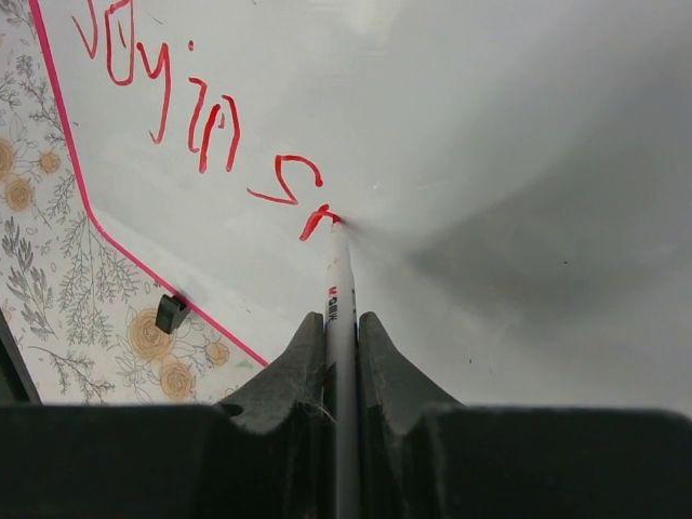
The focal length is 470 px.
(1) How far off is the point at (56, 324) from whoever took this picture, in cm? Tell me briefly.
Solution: The point at (56, 324) has a depth from the camera of 37.6 centimetres.
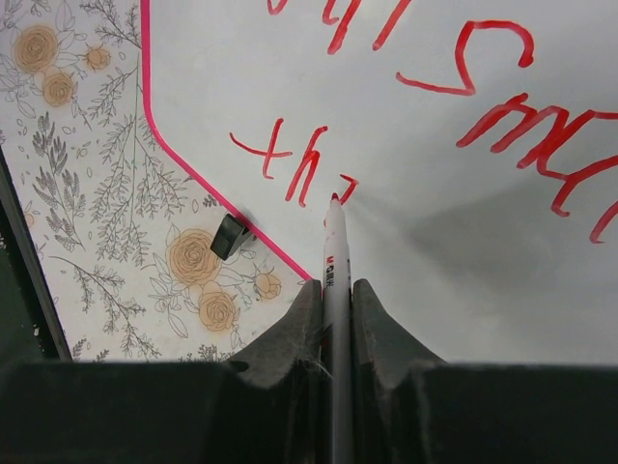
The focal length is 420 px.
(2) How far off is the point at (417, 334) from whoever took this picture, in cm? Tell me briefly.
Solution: The point at (417, 334) has a depth from the camera of 21.3 centimetres.
